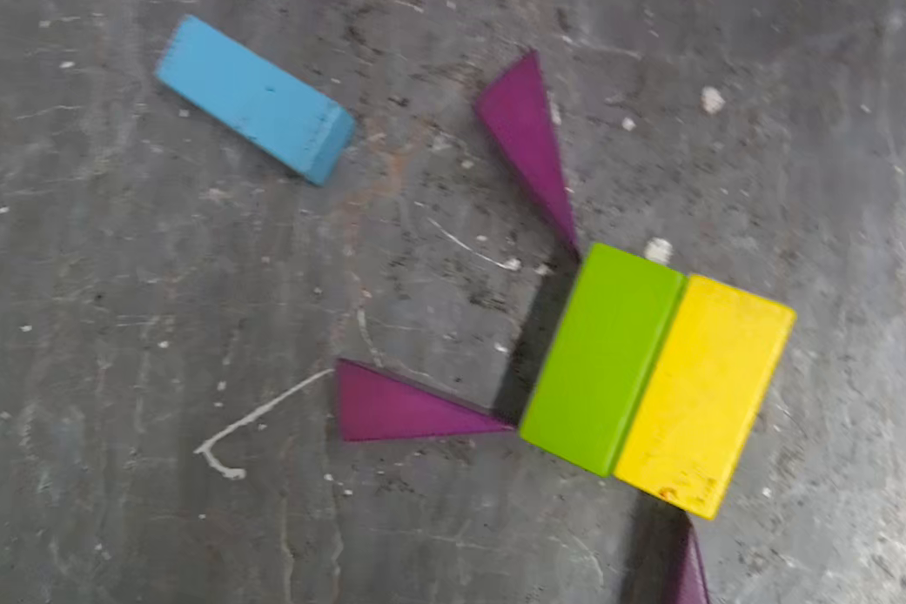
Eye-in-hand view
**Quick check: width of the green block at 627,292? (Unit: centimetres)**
2.8 centimetres

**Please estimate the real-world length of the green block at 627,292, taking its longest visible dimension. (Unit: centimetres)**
Maybe 5.9 centimetres.

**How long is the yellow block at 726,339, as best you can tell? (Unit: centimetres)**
Best guess, 5.8 centimetres.

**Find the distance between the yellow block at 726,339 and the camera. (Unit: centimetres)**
Its depth is about 16.0 centimetres.

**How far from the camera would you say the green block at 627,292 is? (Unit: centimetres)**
Looks like 16.8 centimetres.

